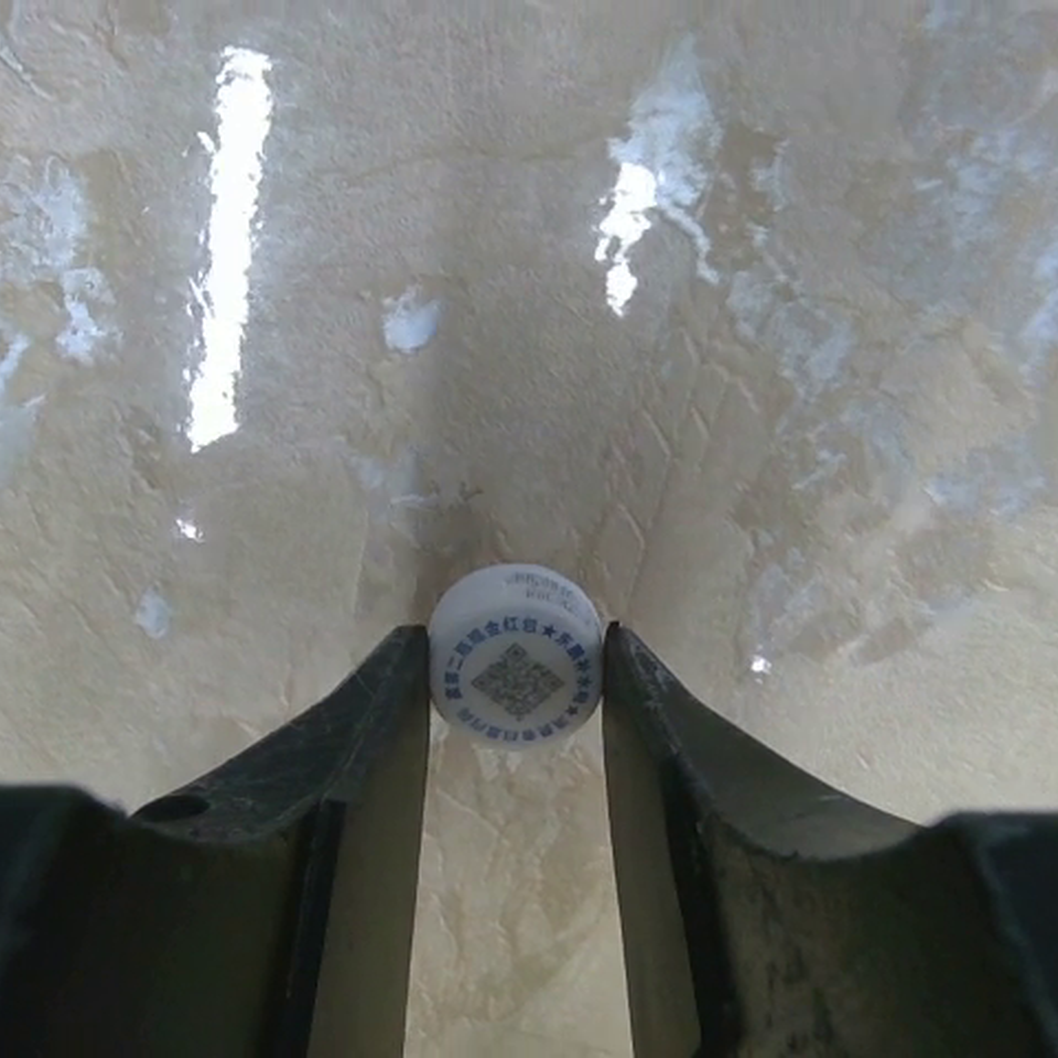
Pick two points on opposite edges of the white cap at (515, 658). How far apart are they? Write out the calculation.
Physical size: about 3.0 cm
Opposite edges: (515, 565), (515, 748)
Size in pixels = 748 - 565 = 183 px
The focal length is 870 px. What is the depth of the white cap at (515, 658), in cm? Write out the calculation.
Depth = focal length * physical size / size in pixels = 870 * 3.0 / 183 = 14.3 cm
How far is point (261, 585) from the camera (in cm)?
15.4
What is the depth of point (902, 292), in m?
0.141
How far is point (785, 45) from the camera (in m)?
0.126
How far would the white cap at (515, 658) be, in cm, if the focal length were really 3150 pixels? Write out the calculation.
Depth = focal length * physical size / size in pixels = 3150 * 3.0 / 183 = 51.6 cm
